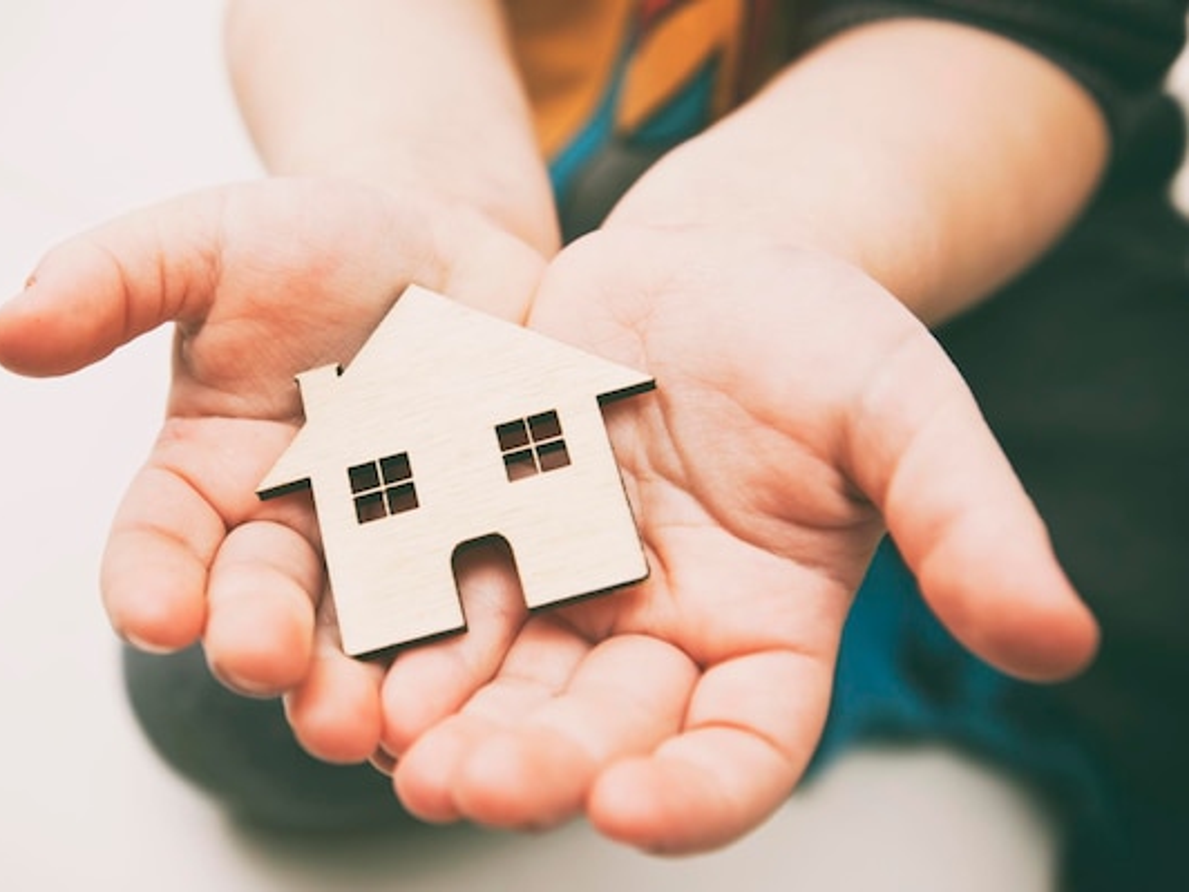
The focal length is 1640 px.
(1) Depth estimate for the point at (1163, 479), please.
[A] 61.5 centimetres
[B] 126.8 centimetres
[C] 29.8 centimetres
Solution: [C] 29.8 centimetres
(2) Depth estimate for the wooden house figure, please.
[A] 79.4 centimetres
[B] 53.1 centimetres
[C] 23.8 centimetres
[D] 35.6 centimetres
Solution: [C] 23.8 centimetres
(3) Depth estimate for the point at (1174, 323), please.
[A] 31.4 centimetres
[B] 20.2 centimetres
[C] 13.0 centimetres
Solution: [A] 31.4 centimetres
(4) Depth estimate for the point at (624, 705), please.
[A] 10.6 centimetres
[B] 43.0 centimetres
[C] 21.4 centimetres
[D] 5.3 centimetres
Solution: [C] 21.4 centimetres
